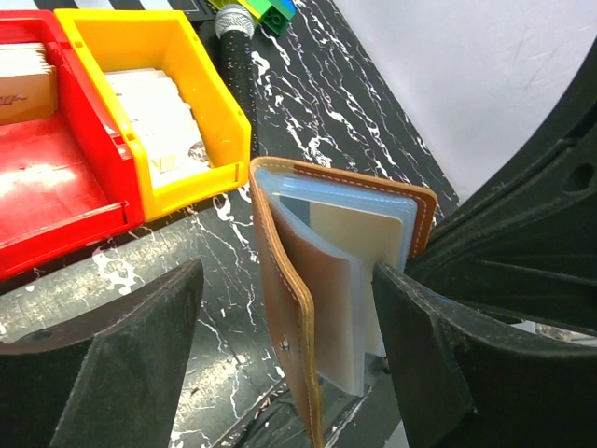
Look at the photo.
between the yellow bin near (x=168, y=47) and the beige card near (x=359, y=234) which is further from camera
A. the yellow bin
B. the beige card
A
